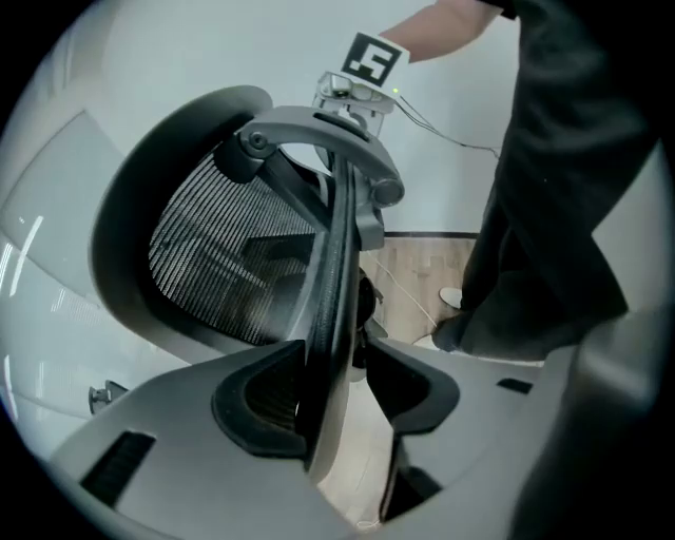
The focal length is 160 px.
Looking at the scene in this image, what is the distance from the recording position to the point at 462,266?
104.6cm

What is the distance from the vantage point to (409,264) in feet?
3.858

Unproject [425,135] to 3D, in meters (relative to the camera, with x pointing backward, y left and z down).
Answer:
(-0.698, -0.516, -0.779)

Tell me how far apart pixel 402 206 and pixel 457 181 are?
43.9 cm

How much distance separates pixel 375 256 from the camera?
1.275 meters

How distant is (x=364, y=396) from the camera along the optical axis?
85.5 cm

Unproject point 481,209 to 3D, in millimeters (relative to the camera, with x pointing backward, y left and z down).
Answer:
(-940, -1114, -458)

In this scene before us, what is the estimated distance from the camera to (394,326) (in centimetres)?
100.5

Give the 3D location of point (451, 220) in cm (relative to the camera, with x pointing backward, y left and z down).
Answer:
(-110.8, -93.5, -38.9)

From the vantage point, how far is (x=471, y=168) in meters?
0.750

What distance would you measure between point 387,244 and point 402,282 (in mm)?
359

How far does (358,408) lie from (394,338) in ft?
1.736

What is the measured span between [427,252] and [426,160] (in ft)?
2.240

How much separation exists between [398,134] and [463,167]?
484 millimetres

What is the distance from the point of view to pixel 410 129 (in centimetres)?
69.3

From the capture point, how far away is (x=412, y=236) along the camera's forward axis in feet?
4.183

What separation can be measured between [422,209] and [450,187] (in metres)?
0.270

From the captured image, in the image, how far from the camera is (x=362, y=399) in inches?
33.39
